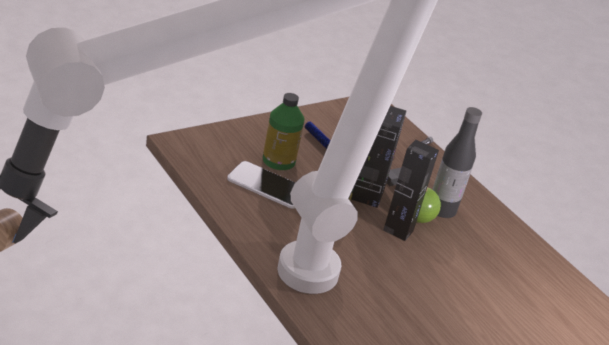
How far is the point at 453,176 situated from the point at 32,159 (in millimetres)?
838

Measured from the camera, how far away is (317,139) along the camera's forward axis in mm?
1947

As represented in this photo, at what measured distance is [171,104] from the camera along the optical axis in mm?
3601

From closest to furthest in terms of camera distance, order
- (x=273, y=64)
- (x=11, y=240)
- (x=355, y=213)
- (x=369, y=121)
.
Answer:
(x=11, y=240), (x=369, y=121), (x=355, y=213), (x=273, y=64)

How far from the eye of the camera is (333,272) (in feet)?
5.197

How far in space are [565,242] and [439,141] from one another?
26.62 inches

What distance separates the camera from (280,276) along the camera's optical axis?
1.596 metres

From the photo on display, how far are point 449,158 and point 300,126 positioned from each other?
0.294 metres

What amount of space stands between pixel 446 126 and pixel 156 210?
4.447 ft

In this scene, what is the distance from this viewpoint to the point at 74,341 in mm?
2558

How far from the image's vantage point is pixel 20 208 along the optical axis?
9.724 feet

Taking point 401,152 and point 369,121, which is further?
point 401,152

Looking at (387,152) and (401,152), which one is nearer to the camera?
(387,152)

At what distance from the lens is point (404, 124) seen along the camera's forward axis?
2.081 meters

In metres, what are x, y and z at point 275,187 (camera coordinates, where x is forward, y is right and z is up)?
(1.794, -0.056, -0.030)

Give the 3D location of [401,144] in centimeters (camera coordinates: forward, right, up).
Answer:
(201.1, 20.9, 6.0)

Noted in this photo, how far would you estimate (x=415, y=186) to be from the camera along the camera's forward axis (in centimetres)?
167.4
